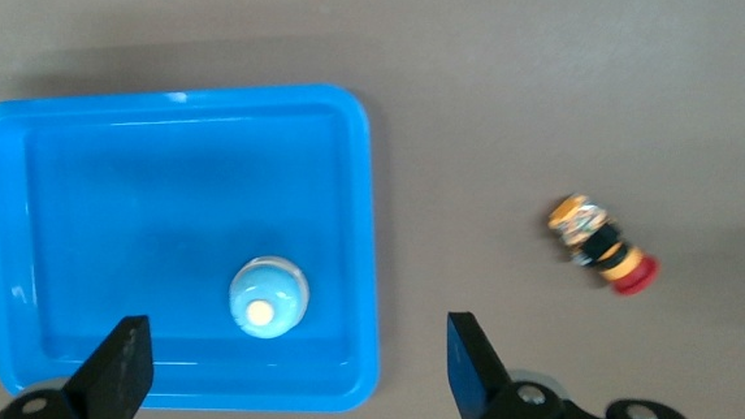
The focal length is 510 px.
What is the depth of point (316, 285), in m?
0.422
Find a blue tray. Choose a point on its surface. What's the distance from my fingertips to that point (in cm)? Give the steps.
Where the fingertips would meet: at (299, 323), depth ≈ 16.4 cm
Blue tray: at (128, 203), depth ≈ 43.3 cm
Forward = object depth - fingertip depth = 43.3 - 16.4 = 26.9 cm
Right of the fingertips ≈ -16.5 cm
Down from the fingertips ≈ -0.5 cm
Total distance = √(forward² + right² + down²) = √(26.9² + (-16.5)² + (-0.5)²) = 31.6 cm
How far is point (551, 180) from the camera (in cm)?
39.7
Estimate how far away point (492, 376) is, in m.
0.114
